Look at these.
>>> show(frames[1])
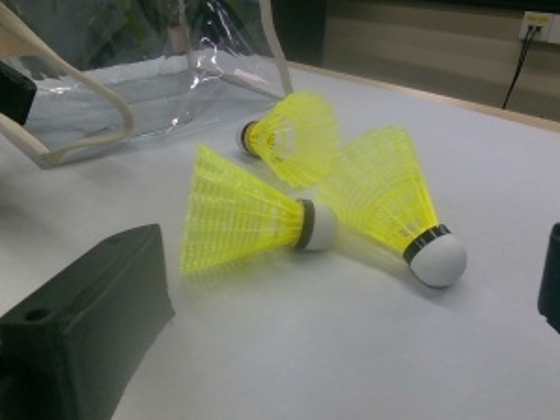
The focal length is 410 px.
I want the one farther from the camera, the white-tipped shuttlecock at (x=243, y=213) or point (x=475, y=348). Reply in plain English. The white-tipped shuttlecock at (x=243, y=213) is more distant.
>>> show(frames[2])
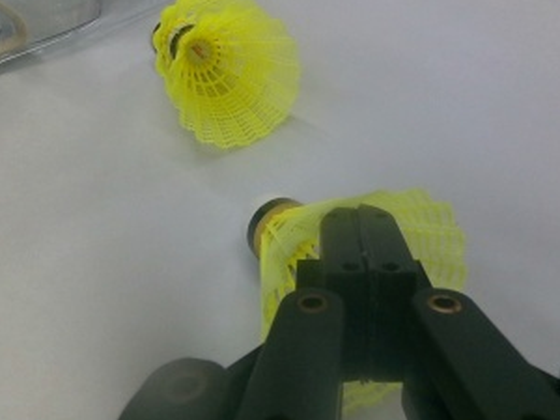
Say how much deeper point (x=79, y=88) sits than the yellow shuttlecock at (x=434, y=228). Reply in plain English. Estimated 100 millimetres.
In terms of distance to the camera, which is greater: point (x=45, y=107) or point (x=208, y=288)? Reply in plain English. Point (x=45, y=107), it's more distant.
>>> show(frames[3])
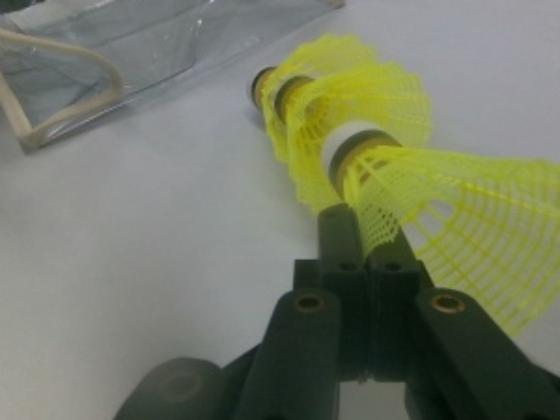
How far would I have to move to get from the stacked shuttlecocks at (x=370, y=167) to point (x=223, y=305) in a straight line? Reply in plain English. It comes to 86 millimetres.
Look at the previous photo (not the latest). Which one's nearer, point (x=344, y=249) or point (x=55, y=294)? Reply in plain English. It looks like point (x=344, y=249) is nearer.
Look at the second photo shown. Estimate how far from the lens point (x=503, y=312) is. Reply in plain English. That's 140 millimetres.
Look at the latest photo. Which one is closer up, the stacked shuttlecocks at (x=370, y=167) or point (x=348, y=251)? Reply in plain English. Point (x=348, y=251) is nearer the lens.
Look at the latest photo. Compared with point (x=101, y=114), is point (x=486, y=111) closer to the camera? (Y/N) Y.
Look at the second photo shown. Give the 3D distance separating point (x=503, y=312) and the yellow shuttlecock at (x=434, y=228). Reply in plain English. 40 millimetres
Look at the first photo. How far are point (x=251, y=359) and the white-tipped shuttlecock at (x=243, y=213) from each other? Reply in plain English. Estimated: 65 millimetres.
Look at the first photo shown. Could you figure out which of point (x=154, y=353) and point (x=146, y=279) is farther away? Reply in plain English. Point (x=154, y=353) is more distant.
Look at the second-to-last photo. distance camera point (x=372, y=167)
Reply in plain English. Close to 191 millimetres.
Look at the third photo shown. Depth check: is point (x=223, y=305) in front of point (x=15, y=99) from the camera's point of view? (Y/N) Y.
